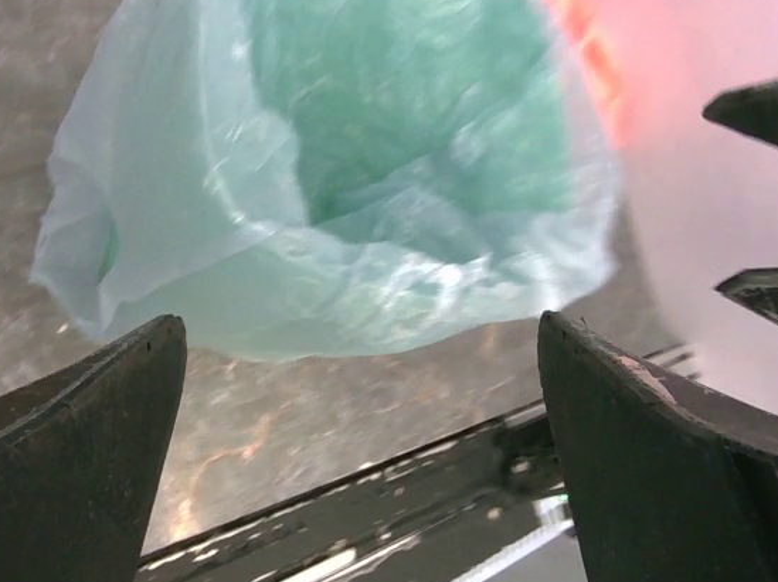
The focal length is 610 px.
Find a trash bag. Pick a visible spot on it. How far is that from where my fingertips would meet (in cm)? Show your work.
Where the fingertips would meet: at (358, 330), depth ≈ 14.9 cm
Trash bag: at (333, 173), depth ≈ 37.7 cm
Forward = object depth − fingertip depth = 37.7 − 14.9 = 22.8 cm
Right of the fingertips ≈ -1.8 cm
Down from the fingertips ≈ -6.8 cm
Total distance = √(forward² + right² + down²) = √(22.8² + (-1.8)² + (-6.8)²) = 23.9 cm
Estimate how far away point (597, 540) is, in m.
0.112
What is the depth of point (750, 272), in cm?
21.2
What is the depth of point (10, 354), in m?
0.392
